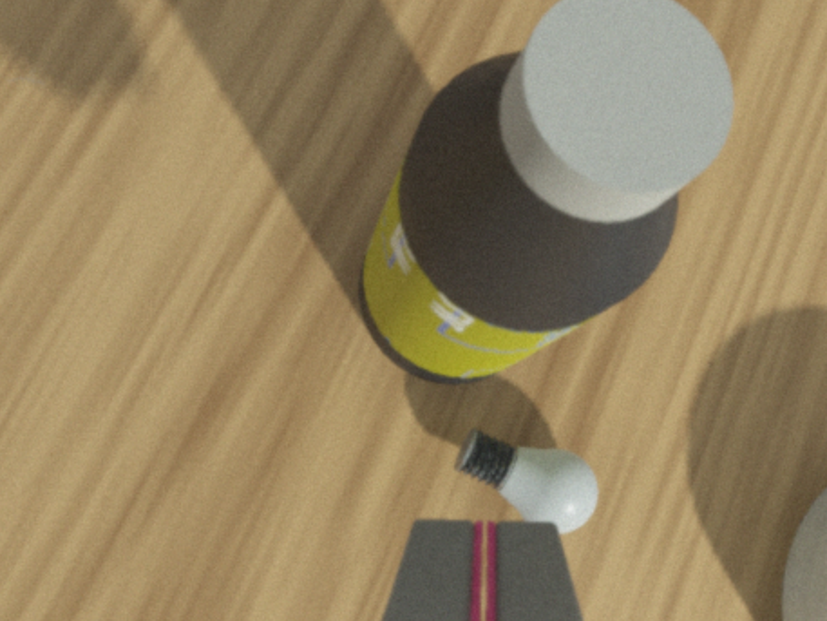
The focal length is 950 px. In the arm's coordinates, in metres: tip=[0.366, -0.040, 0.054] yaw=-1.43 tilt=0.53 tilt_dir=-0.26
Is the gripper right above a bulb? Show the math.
Bulb: pixel (532, 478)
Spot straight below the gripper: (403, 541)
Gap right in the picture ≈ 0.028 m
Gap up in the picture ≈ 0.015 m
Picture right, in the arm's axes = (cos(yaw), sin(yaw)) = (cos(-1.43), sin(-1.43)) = (0.140, -0.990)
Picture up, in the arm's axes = (-sin(yaw), cos(yaw)) = (0.990, 0.140)
Move = gap right × picture right + gap up × picture up = 0.028 × (0.140, -0.990) + 0.015 × (0.990, 0.140) = (0.019, -0.026) m
New position = tip + move = (0.366, -0.040) + (0.019, -0.026) = (0.385, -0.066) m
Length of the move = √(0.019² + (-0.026)²) = 0.032 m
Lined up (within 0.02 m)? 0.032 ≥ 0.02, so no
